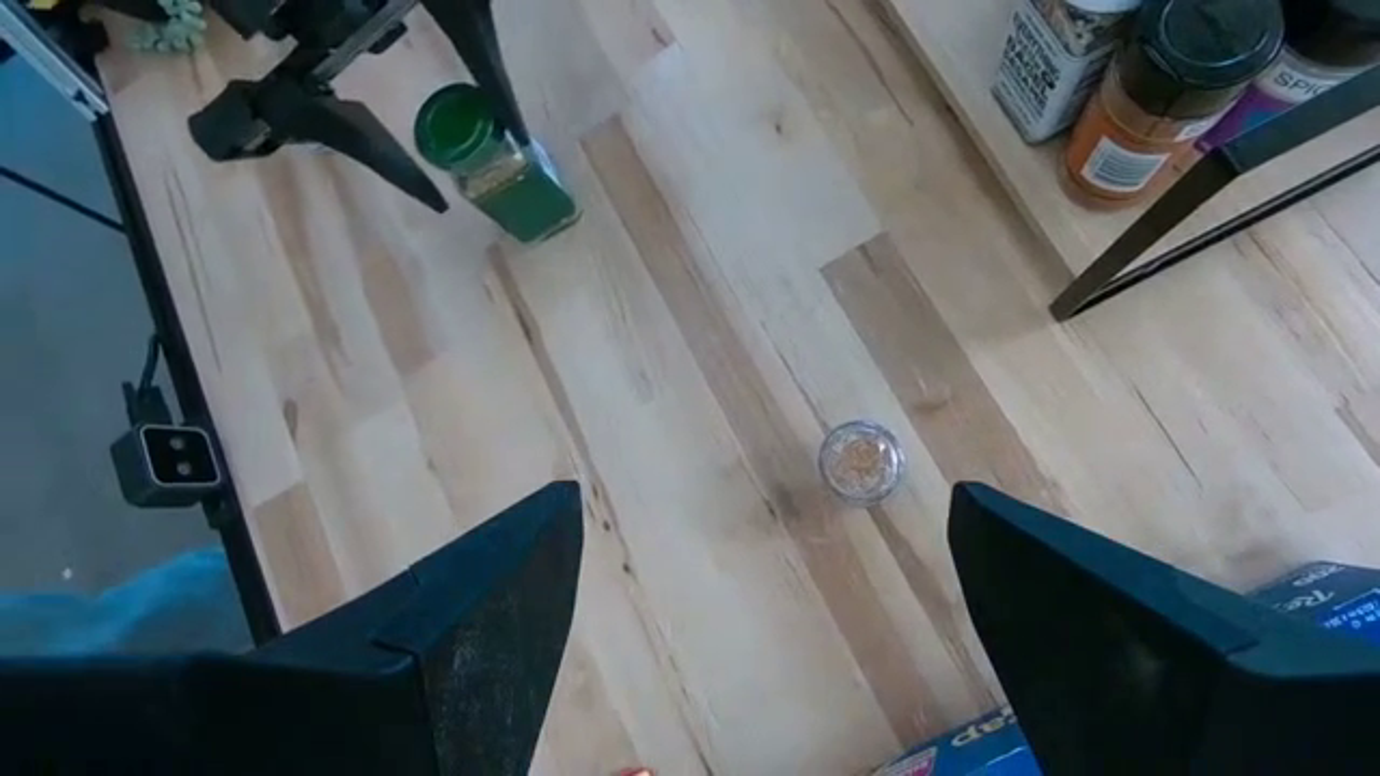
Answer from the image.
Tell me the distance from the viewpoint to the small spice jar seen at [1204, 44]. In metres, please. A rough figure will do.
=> 0.23
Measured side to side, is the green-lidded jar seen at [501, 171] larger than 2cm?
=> Yes.
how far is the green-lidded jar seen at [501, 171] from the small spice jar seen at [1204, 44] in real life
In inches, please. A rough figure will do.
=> 12
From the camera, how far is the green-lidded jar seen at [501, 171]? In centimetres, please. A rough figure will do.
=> 37
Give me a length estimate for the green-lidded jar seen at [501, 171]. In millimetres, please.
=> 107
